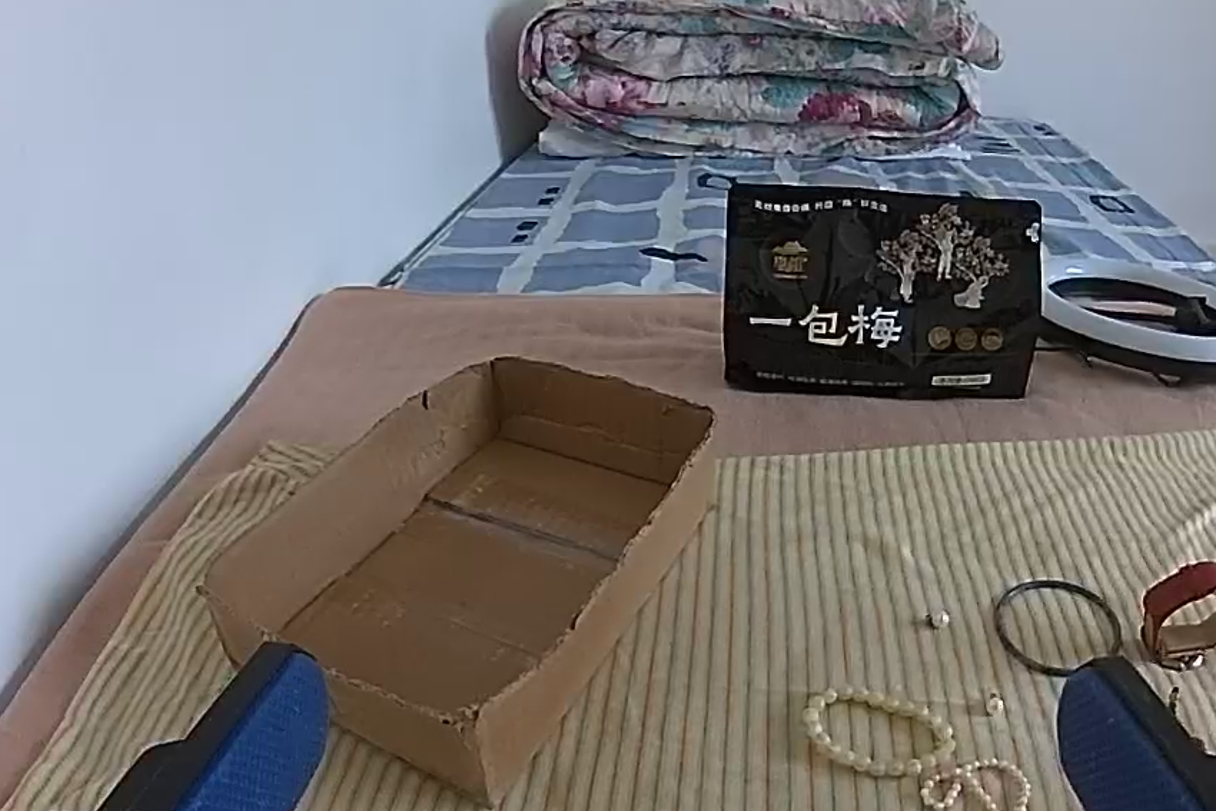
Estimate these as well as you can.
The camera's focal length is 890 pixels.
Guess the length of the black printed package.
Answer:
about 235 mm
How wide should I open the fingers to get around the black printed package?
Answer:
about 149 mm
